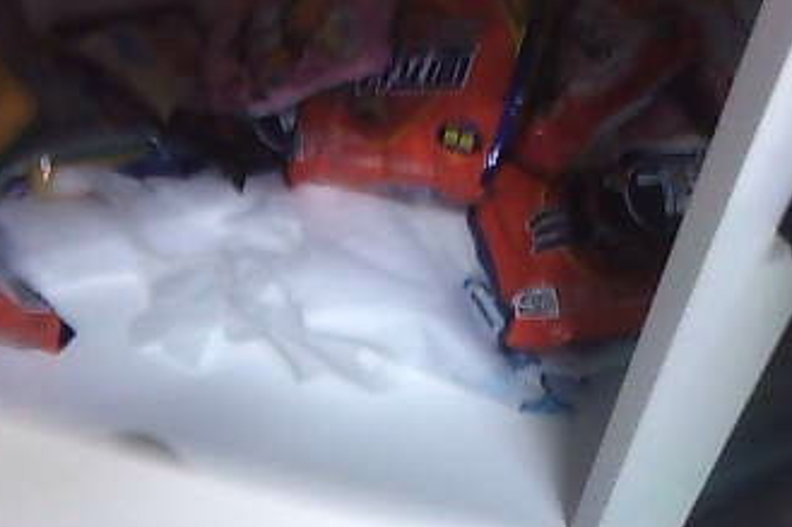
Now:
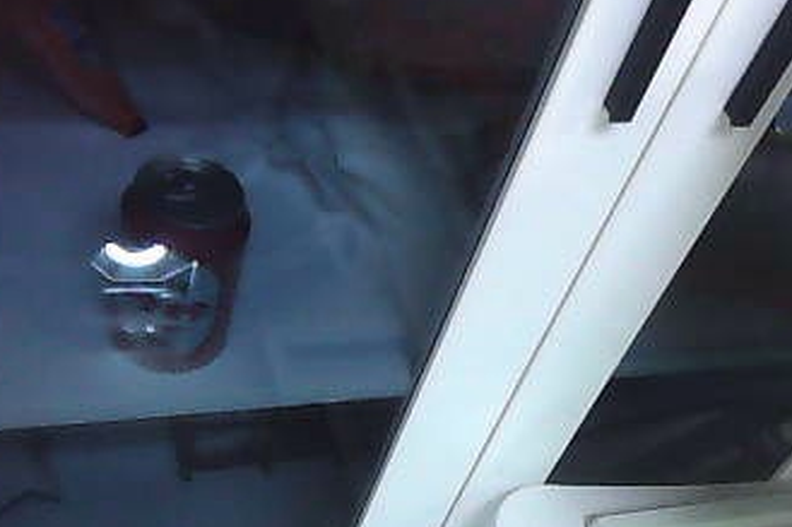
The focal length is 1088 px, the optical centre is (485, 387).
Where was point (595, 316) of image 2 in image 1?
[663, 464]
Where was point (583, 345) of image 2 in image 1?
[656, 492]
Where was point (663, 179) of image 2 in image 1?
[716, 320]
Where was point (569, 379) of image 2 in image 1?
[646, 524]
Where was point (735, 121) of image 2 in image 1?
out of view
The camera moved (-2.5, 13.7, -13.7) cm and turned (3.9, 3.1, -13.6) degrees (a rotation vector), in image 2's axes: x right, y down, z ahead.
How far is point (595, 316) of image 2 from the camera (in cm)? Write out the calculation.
Match in image 1: (663, 464)
Lens distortion: small
Corrected for the turn = (663, 464) rotated by (-3.9, -3.1, 13.6) degrees = (573, 570)
Parallax in y = 570 − 316 = 254 px
Pixels from centre = 570 − 387 = 183 px
Depth = (focal length × move down − pixels from centre × move ahead) ÷ parallax = (1088 × 13.7 − 183 × (-13.7)) ÷ 254 = (14905.6 − (-2507.1)) ÷ 254 = 17412.7 ÷ 254 = 68.6 cm
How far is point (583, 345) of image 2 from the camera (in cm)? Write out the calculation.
Match in image 1: (656, 492)
Lens distortion: small
Corrected for the turn = (656, 492) rotated by (-3.9, -3.1, 13.6) degrees = (560, 596)
Parallax in y = 596 − 345 = 251 px
Pixels from centre = 596 − 387 = 209 px
Depth = (focal length × move down − pixels from centre × move ahead) ÷ parallax = (1088 × 13.7 − 209 × (-13.7)) ÷ 251 = (14905.6 − (-2863.3)) ÷ 251 = 17768.9 ÷ 251 = 70.8 cm
